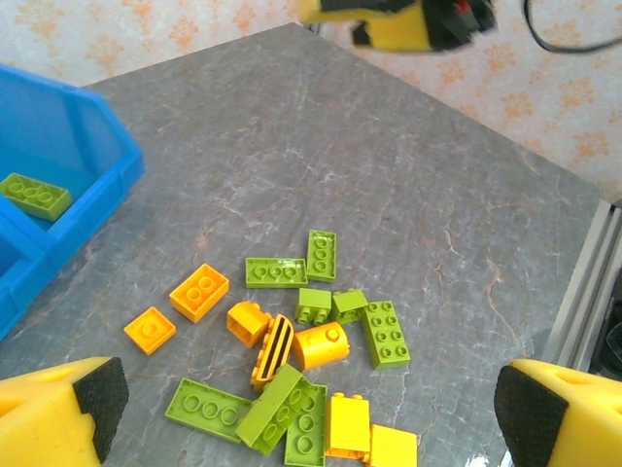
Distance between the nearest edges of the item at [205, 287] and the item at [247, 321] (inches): 0.7
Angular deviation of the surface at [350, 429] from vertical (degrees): 89
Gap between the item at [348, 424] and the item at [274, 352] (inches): 1.9
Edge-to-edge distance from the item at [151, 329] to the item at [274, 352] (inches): 3.1
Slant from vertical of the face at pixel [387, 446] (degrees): 88
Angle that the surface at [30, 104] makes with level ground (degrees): 89
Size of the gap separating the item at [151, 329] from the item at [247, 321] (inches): 1.8
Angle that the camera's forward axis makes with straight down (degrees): 41
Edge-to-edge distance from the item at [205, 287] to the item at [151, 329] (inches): 0.4
